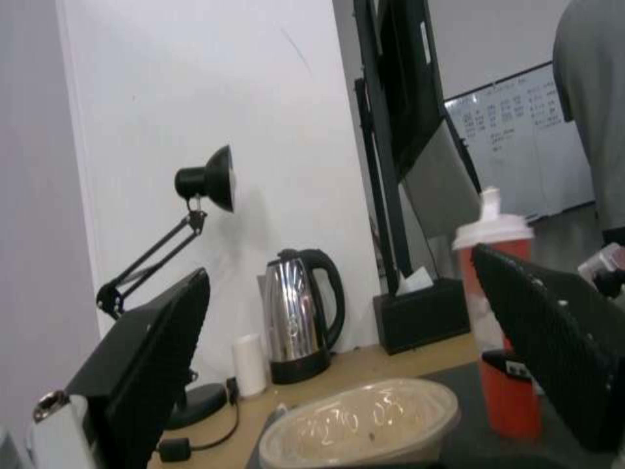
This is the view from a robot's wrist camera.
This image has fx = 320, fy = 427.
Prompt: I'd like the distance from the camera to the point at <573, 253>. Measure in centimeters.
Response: The depth is 284.2 centimeters.

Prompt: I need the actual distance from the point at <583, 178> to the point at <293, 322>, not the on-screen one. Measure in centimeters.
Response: About 300.9 centimeters, straight-line.

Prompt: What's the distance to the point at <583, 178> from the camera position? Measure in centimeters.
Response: Approximately 263.2 centimeters.

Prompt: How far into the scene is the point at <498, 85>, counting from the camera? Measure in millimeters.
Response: It's 2706 millimeters away.

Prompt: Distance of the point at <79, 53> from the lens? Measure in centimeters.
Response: I'd estimate 100.1 centimeters.

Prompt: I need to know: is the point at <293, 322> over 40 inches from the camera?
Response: Nope.

